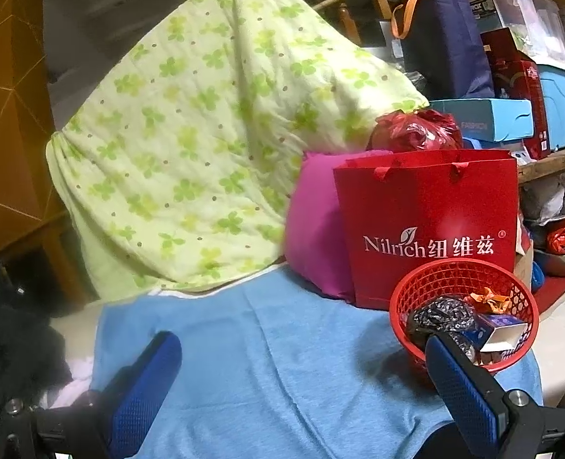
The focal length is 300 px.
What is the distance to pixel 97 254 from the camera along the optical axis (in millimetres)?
1142

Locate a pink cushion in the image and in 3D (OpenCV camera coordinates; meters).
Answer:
(316,231), at (0.083, 0.005, 0.741)

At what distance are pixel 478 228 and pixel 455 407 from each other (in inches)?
18.15

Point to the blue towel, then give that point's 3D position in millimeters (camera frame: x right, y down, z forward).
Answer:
(278,378), at (-11, 282, 526)

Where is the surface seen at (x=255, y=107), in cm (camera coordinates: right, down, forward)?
(-9.9, -43.8, 101.9)

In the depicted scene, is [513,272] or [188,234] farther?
[188,234]

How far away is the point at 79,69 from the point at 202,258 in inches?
133.81

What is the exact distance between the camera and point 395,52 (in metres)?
1.038

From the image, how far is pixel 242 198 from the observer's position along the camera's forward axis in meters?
1.225

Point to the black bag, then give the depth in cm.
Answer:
(438, 316), 35.4 cm

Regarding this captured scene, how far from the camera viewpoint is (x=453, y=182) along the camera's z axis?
42.4cm

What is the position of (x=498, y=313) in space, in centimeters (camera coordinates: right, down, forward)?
(33.0, 12.5, 36.3)

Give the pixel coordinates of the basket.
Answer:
[406, 324]

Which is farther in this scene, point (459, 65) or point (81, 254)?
point (81, 254)

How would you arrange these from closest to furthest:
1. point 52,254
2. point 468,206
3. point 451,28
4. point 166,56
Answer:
1. point 468,206
2. point 451,28
3. point 52,254
4. point 166,56

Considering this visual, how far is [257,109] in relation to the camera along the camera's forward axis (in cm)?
101.4

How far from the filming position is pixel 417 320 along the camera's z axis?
370 millimetres

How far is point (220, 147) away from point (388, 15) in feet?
3.914

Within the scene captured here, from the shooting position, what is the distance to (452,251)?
0.472m

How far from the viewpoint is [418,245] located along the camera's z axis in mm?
501

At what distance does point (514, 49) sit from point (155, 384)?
103.4cm
